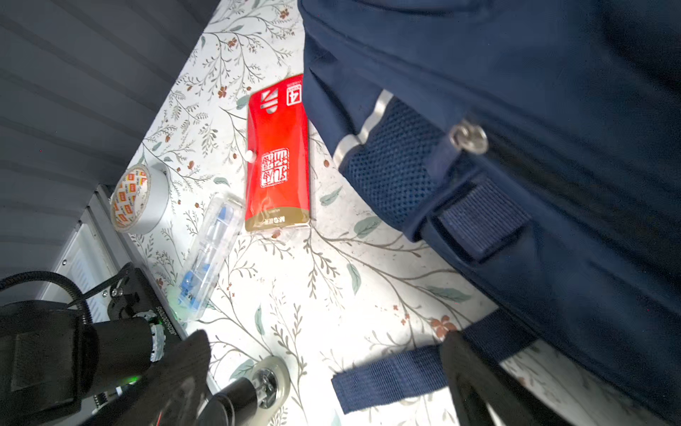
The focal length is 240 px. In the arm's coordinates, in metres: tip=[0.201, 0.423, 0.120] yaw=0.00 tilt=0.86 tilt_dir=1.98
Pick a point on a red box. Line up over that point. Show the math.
Red box: pixel (277, 154)
Going straight down, the gripper lands at: (384, 315)
Gap right in the picture ≈ -0.100 m
Gap up in the picture ≈ 0.146 m
Picture right, in the arm's axes = (cos(yaw), sin(yaw)) = (cos(0.00), sin(0.00)) = (1.000, 0.000)
Picture up, in the arm's axes = (-sin(yaw), cos(yaw)) = (0.000, 1.000)
Move = gap right × picture right + gap up × picture up = -0.100 × (1.000, 0.000) + 0.146 × (0.000, 1.000) = (-0.100, 0.146) m
Goal = tip + move = (0.201, 0.423) + (-0.100, 0.146) = (0.101, 0.569) m
Length of the move = √((-0.100)² + 0.146²) = 0.177 m
Already lined up (within 0.02 m)? 0.177 ≥ 0.02, so no
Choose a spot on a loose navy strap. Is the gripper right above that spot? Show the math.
Loose navy strap: pixel (390, 372)
Going straight down, the gripper lands at: (384, 315)
Gap right in the picture ≈ 0.004 m
Gap up in the picture ≈ -0.033 m
Picture right, in the arm's axes = (cos(yaw), sin(yaw)) = (cos(0.00), sin(0.00)) = (1.000, 0.000)
Picture up, in the arm's axes = (-sin(yaw), cos(yaw)) = (0.000, 1.000)
Move = gap right × picture right + gap up × picture up = 0.004 × (1.000, 0.000) + (-0.033) × (0.000, 1.000) = (0.004, -0.033) m
Goal = tip + move = (0.201, 0.423) + (0.004, -0.033) = (0.205, 0.390) m
Length of the move = √(0.004² + (-0.033)²) = 0.033 m
Lined up (within 0.02 m)? 0.033 ≥ 0.02, so no
